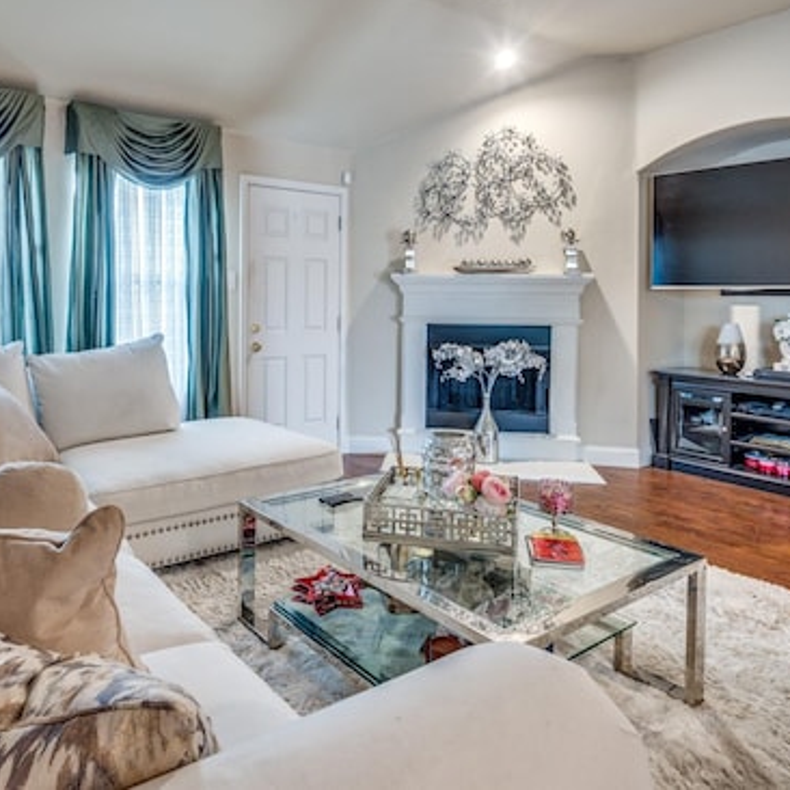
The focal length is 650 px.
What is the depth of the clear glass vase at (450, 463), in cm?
203.3
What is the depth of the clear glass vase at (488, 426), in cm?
228.2
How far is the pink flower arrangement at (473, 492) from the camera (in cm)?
188.2
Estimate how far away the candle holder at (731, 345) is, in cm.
434.8
